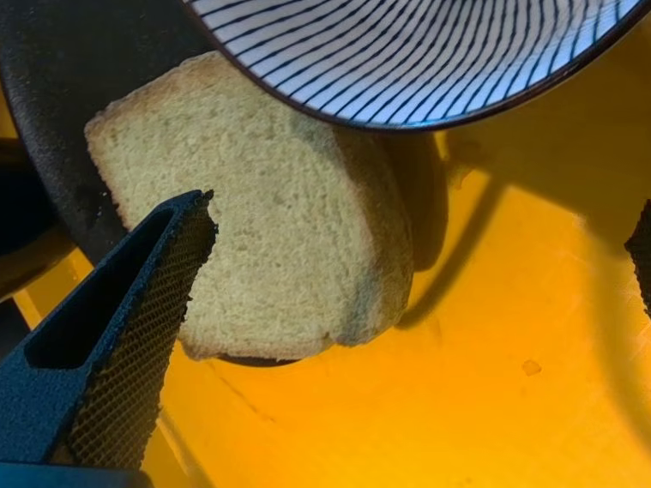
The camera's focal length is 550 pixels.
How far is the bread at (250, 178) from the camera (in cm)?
16.9
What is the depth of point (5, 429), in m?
0.063
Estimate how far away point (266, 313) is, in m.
0.184
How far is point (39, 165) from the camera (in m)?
0.260
